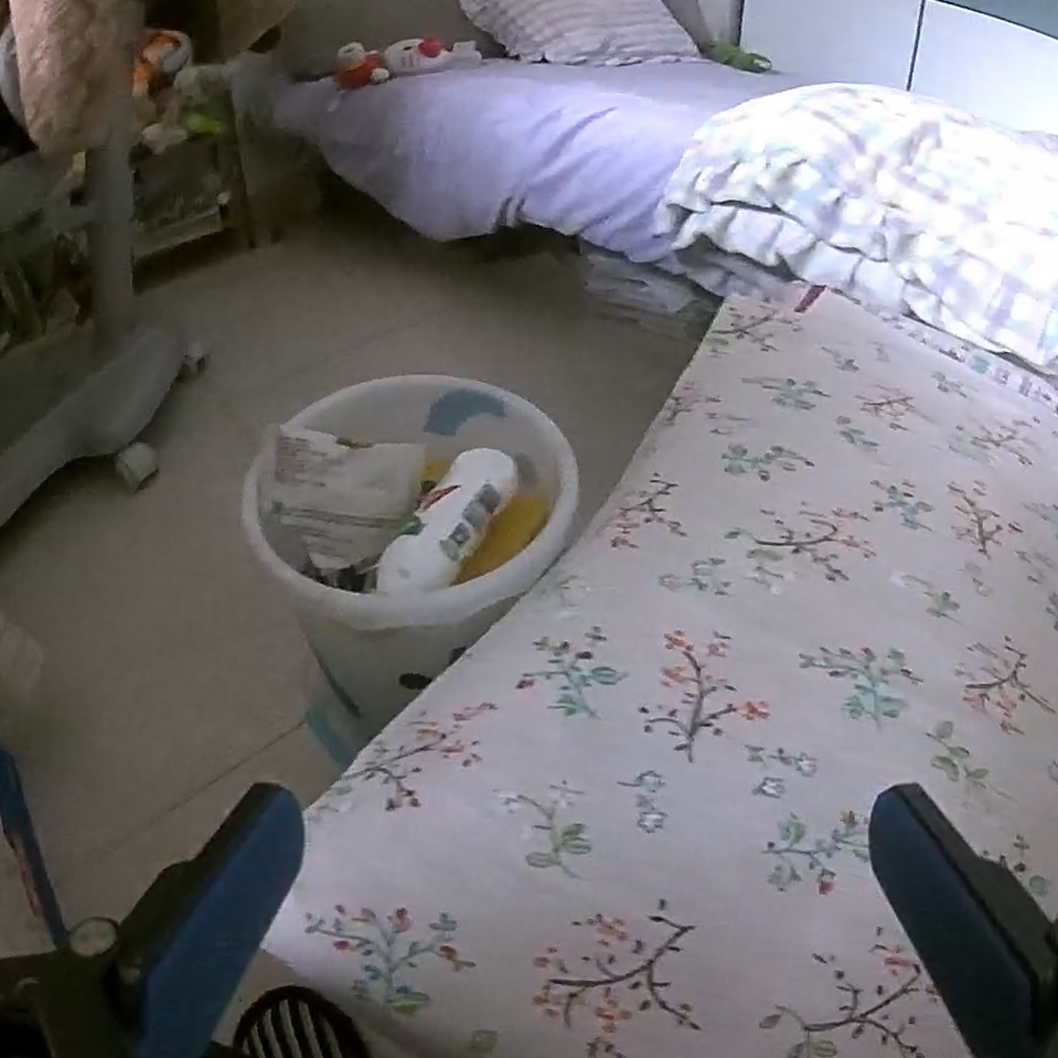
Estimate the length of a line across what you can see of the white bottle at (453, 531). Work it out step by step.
True span ≈ 3.9 cm
Opposite edges: (418, 506), (476, 548)
Apparent span = sqrt((476 - 418)^2 + (548 - 506)^2) = 72 px
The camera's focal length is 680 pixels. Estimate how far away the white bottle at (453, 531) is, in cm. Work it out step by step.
Distance = focal length * true span / apparent span = 680 * 3.9 / 72 = 36.8 cm
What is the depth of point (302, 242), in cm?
139.6
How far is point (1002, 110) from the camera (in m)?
1.548
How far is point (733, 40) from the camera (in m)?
2.069
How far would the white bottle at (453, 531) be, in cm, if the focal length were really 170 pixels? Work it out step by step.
Distance = focal length * true span / apparent span = 170 * 3.9 / 72 = 9.2 cm
